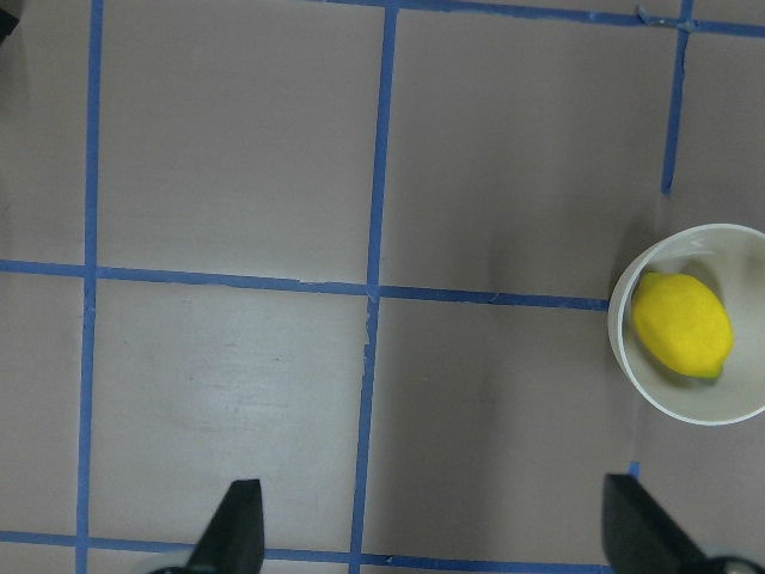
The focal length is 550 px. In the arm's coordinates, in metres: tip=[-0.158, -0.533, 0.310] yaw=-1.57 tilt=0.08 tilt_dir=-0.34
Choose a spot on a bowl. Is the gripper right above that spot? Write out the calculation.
Bowl: pixel (723, 254)
Spot straight below the gripper: (393, 342)
Offset right in the picture ≈ 0.270 m
Offset up in the picture ≈ 0.069 m
Picture right, in the arm's axes = (cos(yaw), sin(yaw)) = (cos(-1.57), sin(-1.57)) = (0.001, -1.000)
Picture up, in the arm's axes = (-sin(yaw), cos(yaw)) = (1.000, 0.001)
Move = offset right × picture right + offset up × picture up = 0.270 × (0.001, -1.000) + 0.069 × (1.000, 0.001) = (0.069, -0.270) m
Goal = tip + move = (-0.158, -0.533) + (0.069, -0.270) = (-0.089, -0.803) m
Distance to move = √(0.069² + (-0.270)²) = 0.279 m
Lined up (within 0.02 m)? 0.279 ≥ 0.02, so no
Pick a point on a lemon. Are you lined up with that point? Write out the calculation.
Lemon: pixel (681, 319)
Spot straight below the gripper: (393, 342)
Offset right in the picture ≈ 0.219 m
Offset up in the picture ≈ 0.019 m
Picture right, in the arm's axes = (cos(yaw), sin(yaw)) = (cos(-1.57), sin(-1.57)) = (0.001, -1.000)
Picture up, in the arm's axes = (-sin(yaw), cos(yaw)) = (1.000, 0.001)
Move = offset right × picture right + offset up × picture up = 0.219 × (0.001, -1.000) + 0.019 × (1.000, 0.001) = (0.019, -0.219) m
Goal = tip + move = (-0.158, -0.533) + (0.019, -0.219) = (-0.139, -0.752) m
Distance to move = √(0.019² + (-0.219)²) = 0.220 m
Lined up (within 0.02 m)? 0.220 ≥ 0.02, so no
